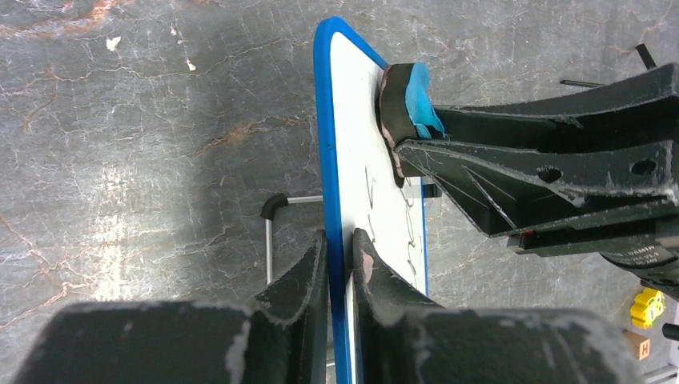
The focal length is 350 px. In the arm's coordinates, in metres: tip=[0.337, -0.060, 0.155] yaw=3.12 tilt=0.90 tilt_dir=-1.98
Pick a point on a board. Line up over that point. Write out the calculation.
Board: at (366, 204)
Going straight down, the gripper lands at: (264, 205)
Gap right in the image ~ 0.016 m
Gap up in the image ~ 0.012 m
Image right, in the arm's axes = (cos(yaw), sin(yaw)) = (cos(3.12), sin(3.12)) = (-1.000, 0.022)
Image up, in the arm's axes = (-sin(yaw), cos(yaw)) = (-0.022, -1.000)
Move = gap right * image right + gap up * image up = 0.016 * (-1.000, 0.022) + 0.012 * (-0.022, -1.000) = (-0.016, -0.012) m
Target = tip + move = (0.337, -0.060) + (-0.016, -0.012) = (0.321, -0.072) m
Length of the move = sqrt((-0.016)**2 + (-0.012)**2) = 0.02000 m
Lined up already (within 0.02 m)? 0.02000 >= 0.02, so no
